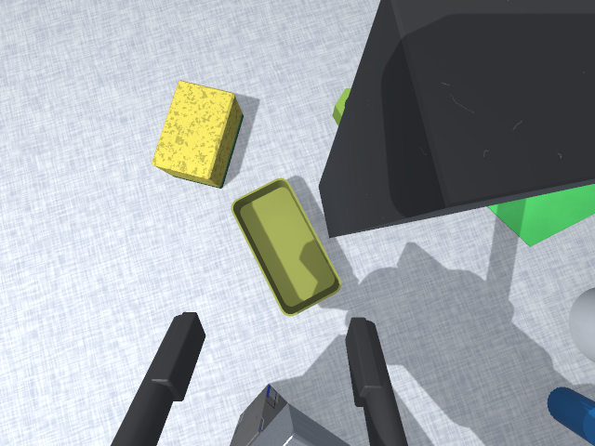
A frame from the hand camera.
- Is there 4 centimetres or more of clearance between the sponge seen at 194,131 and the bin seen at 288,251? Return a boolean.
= False
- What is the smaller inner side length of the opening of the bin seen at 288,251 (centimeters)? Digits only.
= 6
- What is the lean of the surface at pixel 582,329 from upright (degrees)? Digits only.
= 1
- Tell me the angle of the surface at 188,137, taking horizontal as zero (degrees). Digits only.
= 0
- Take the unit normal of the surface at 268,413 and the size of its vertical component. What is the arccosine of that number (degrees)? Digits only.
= 90
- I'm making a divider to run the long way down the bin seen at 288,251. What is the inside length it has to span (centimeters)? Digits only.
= 12
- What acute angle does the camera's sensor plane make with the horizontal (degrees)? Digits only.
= 6
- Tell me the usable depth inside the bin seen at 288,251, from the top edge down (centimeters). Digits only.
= 3
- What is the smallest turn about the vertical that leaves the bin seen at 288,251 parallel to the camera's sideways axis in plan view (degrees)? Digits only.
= 62
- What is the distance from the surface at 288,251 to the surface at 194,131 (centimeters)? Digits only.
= 15
